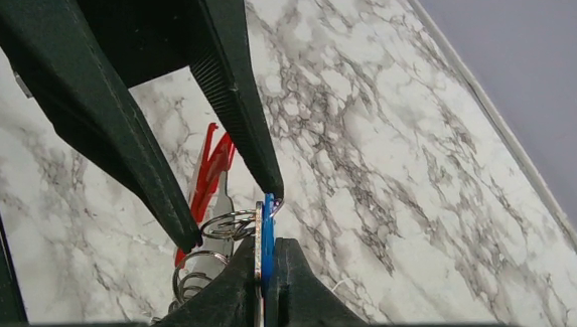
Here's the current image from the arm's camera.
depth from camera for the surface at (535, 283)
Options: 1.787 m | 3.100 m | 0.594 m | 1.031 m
0.594 m
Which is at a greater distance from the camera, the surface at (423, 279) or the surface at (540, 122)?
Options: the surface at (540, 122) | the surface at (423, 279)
the surface at (540, 122)
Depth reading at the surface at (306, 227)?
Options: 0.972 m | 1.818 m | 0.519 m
0.519 m
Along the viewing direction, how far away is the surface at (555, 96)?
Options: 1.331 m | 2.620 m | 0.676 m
0.676 m
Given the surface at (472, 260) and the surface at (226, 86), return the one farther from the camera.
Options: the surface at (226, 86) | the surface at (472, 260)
the surface at (472, 260)
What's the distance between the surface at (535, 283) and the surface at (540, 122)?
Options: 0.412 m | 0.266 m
0.266 m
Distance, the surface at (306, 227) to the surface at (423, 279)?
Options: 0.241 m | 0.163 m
0.163 m
